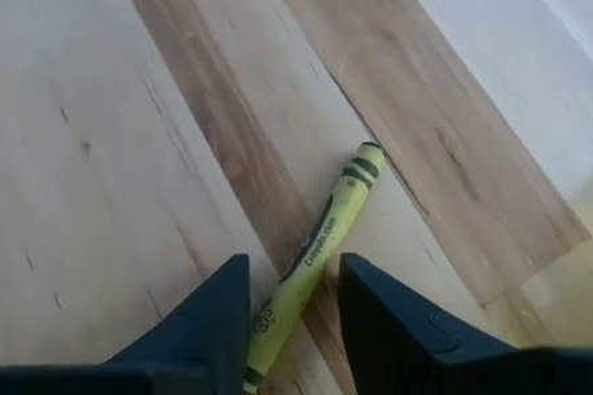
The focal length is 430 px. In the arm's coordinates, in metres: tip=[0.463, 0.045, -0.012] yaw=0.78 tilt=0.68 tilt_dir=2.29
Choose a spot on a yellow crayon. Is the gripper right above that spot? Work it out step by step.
Yellow crayon: pixel (311, 267)
Going straight down, the gripper lands at: (291, 271)
Offset right in the image ≈ 0.003 m
Offset up in the image ≈ -0.001 m
Image right, in the arm's axes = (cos(yaw), sin(yaw)) = (cos(0.78), sin(0.78)) = (0.711, 0.703)
Image up, in the arm's axes = (-sin(yaw), cos(yaw)) = (-0.703, 0.711)
Move = offset right × image right + offset up × image up = 0.003 × (0.711, 0.703) + (-0.001) × (-0.703, 0.711) = (0.003, 0.001) m
New position = tip + move = (0.463, 0.045) + (0.003, 0.001) = (0.466, 0.046) m
Distance to move = √(0.003² + 0.001²) = 0.003 m
Lined up (within 0.02 m)? 0.003 < 0.02, so yes
